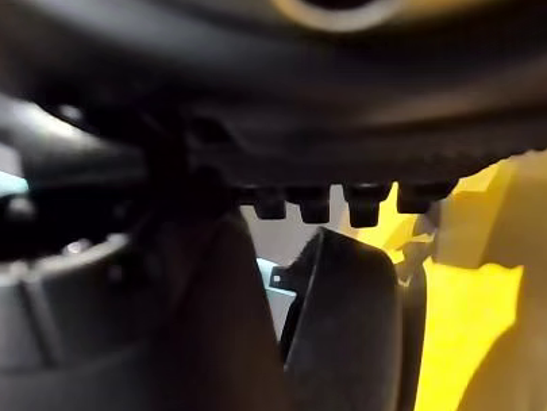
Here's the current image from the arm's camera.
<question>From where this photo was taken, how far away is the spot at pixel 227,176 (m)?</question>
<answer>I'd estimate 0.07 m.</answer>
<question>does the spot at pixel 409,138 sit closer to the lens than the spot at pixel 439,340 does</question>
<answer>Yep</answer>
<question>Please determine how far apart the spot at pixel 472,248 and the spot at pixel 230,342 are. In m, please.</question>
<answer>0.10 m</answer>
